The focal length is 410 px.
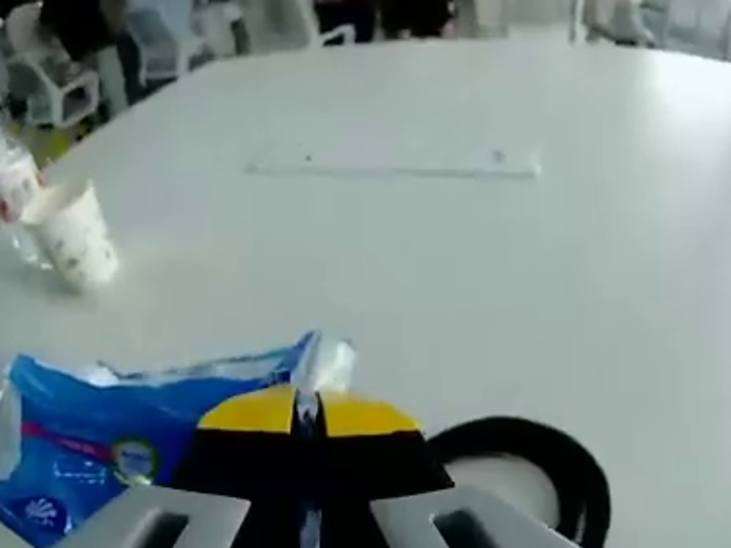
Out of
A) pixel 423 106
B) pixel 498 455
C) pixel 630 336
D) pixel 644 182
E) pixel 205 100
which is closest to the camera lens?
pixel 498 455

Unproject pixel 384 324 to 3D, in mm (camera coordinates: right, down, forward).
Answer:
(12, 30, 245)

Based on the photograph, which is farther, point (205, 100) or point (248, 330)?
point (205, 100)

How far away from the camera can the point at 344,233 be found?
1.040 ft

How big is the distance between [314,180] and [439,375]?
23.9cm

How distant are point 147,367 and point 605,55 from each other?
0.889 m

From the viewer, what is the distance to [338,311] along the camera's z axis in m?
0.257

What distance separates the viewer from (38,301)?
28.1cm

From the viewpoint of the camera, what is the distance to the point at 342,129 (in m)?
0.469

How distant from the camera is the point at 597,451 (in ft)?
0.544

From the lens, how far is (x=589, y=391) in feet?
0.629

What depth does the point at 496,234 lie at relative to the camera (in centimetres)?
29.4

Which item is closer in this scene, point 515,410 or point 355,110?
point 515,410

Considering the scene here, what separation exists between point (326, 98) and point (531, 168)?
34.2 cm

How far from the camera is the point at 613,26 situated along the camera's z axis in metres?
2.042

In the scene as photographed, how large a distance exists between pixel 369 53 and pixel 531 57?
335 millimetres

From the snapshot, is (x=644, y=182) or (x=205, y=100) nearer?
(x=644, y=182)

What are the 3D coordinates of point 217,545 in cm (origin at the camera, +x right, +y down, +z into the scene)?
(-2.0, 4.3, 5.1)

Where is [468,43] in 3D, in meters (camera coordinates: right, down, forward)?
(0.235, -0.474, 0.761)

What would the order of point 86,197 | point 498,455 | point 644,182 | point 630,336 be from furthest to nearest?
1. point 644,182
2. point 86,197
3. point 630,336
4. point 498,455

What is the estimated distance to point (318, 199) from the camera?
1.173ft

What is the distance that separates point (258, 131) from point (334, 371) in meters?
0.447

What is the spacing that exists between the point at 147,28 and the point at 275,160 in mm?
2387
